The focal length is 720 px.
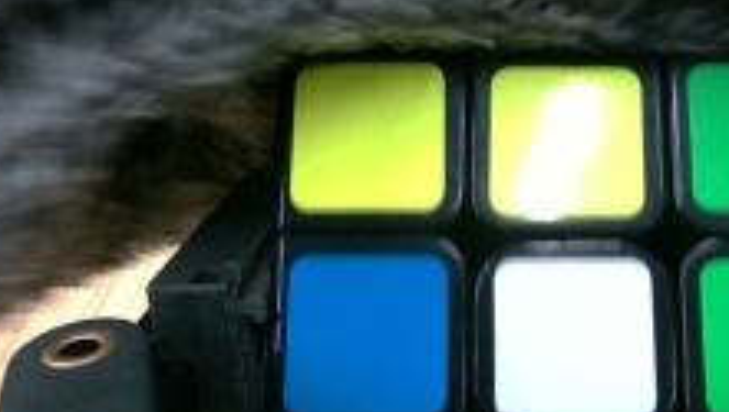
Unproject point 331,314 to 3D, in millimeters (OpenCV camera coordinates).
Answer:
(-3, 11, 76)

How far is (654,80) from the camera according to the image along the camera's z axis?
7.3 cm

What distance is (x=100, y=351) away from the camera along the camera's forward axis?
7.6cm

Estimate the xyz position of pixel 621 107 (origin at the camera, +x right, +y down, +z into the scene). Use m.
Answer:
(0.027, -0.011, 0.073)

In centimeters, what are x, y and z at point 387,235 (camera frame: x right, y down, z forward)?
(0.3, 0.3, 7.6)

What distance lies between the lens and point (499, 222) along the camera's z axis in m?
0.074

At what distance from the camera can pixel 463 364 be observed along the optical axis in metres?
0.073

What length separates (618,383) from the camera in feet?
0.224

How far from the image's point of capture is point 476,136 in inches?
3.01

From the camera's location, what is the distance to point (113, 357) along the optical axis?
7.4 centimetres

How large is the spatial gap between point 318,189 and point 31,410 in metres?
0.033

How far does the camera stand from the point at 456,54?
7.8 centimetres

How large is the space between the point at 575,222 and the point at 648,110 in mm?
14

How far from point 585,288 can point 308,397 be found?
31 mm

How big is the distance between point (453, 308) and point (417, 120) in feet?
0.068

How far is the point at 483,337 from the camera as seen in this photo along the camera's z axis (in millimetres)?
72

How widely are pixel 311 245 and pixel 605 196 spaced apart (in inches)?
1.23
